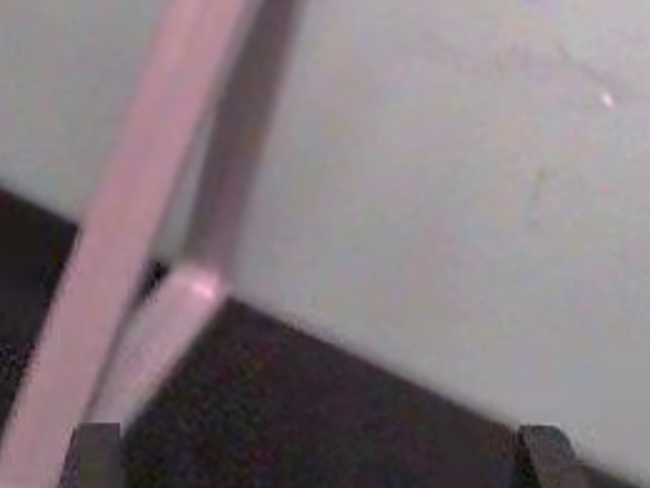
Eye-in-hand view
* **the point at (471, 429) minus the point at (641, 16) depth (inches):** 2.3
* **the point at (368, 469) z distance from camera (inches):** 15.3
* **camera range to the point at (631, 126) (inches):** 15.4
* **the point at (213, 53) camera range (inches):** 10.7
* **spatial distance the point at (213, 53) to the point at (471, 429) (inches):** 9.0
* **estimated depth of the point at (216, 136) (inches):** 15.3
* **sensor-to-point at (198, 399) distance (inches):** 15.3
